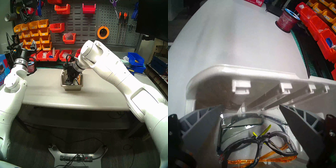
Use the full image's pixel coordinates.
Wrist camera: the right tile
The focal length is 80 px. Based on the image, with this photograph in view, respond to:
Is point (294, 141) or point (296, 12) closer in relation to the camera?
point (294, 141)

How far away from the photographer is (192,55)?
6.93 inches

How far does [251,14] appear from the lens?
34.5 centimetres

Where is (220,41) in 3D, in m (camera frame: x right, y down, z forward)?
(-0.088, -0.118, 0.219)

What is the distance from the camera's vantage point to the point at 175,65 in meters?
0.153

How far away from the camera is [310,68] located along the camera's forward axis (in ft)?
1.082

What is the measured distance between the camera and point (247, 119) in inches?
6.54

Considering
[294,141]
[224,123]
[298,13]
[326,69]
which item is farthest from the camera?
[298,13]

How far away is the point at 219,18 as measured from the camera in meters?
0.259

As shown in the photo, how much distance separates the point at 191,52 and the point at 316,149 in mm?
264

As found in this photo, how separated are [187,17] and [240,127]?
7.391ft

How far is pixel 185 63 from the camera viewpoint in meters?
0.163

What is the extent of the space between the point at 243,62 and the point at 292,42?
0.306m

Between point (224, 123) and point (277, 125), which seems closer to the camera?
point (224, 123)

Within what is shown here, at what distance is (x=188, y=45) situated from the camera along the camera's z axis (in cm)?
18.1

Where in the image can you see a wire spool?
(287, 21)

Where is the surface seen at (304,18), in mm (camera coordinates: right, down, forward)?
(248, -309, 314)

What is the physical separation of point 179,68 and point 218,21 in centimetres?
21.2
